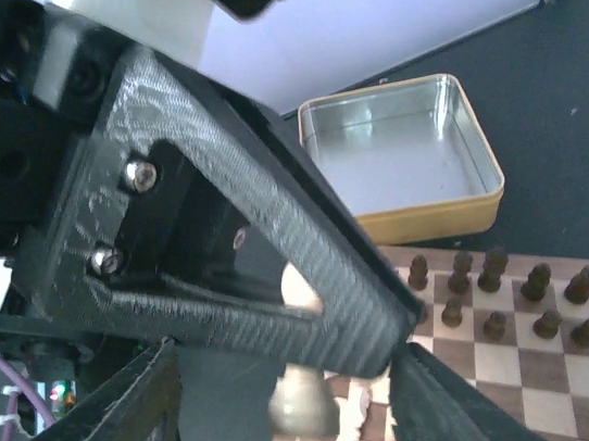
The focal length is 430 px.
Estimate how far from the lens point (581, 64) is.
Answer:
About 540 millimeters.
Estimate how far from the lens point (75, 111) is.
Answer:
About 85 millimeters.
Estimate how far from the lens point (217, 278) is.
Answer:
About 118 millimeters.
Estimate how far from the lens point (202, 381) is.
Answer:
About 387 millimeters.
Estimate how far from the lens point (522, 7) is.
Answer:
About 708 millimeters.
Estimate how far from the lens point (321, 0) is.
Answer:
About 569 millimeters.
